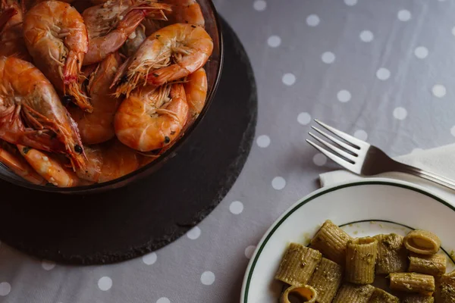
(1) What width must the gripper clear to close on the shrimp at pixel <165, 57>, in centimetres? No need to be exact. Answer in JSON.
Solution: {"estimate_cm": 4}
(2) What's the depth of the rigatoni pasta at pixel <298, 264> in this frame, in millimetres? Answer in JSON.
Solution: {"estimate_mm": 662}
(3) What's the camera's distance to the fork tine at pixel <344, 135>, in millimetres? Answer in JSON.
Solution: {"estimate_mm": 718}
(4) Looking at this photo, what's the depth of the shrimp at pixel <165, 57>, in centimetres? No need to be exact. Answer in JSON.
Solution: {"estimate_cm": 68}
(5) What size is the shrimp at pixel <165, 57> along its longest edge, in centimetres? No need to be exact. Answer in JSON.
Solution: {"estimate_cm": 9}
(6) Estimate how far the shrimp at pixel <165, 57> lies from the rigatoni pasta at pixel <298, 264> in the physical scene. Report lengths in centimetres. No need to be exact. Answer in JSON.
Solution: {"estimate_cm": 19}
